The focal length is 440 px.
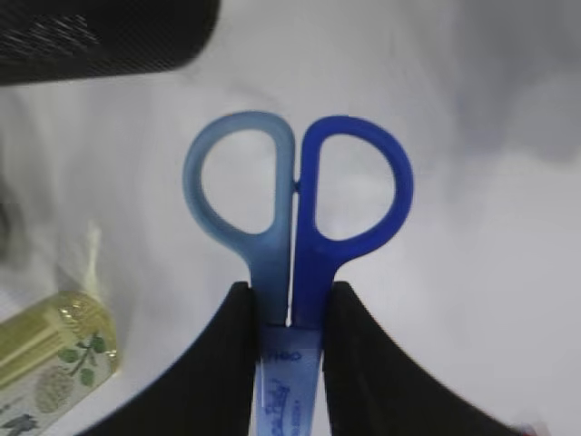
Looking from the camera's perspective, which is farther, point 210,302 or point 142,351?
point 142,351

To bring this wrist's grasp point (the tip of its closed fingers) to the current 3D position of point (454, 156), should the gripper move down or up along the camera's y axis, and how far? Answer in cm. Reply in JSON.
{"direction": "up", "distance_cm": 4.2}

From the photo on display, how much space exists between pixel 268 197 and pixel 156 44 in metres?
0.081

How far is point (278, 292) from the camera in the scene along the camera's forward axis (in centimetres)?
10.9

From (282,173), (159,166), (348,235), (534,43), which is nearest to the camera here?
(282,173)

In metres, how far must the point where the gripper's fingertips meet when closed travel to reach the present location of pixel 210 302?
0.144

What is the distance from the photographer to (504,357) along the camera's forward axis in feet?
0.602

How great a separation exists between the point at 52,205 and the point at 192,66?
153mm

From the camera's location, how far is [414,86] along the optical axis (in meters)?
0.165

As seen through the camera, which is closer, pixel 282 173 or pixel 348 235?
pixel 282 173

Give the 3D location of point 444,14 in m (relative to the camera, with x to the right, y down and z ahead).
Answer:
(0.052, -0.063, 0.153)

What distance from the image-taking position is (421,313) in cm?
19.4

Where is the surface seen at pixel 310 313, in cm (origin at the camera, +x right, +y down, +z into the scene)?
(0.4, 2.8, 11.0)

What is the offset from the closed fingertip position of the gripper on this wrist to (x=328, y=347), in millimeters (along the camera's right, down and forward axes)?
(10, 9, -16)

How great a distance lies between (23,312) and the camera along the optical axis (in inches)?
11.80

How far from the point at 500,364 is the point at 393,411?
14.5 centimetres

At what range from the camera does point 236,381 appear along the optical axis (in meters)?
0.080

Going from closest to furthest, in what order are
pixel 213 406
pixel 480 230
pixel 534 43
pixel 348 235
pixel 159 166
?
1. pixel 213 406
2. pixel 534 43
3. pixel 480 230
4. pixel 348 235
5. pixel 159 166

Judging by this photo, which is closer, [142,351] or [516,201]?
[516,201]

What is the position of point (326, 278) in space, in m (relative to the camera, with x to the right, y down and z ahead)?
(0.008, 0.019, 0.107)

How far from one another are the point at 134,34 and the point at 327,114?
0.257 ft

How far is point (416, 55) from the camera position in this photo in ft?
0.529

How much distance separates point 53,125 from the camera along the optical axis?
0.265m

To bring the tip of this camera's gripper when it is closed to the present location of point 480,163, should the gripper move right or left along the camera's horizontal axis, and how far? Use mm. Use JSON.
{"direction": "right", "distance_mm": 70}

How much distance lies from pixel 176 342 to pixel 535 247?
0.694 ft

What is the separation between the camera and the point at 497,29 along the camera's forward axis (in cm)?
14.7

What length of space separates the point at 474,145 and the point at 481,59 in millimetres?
30
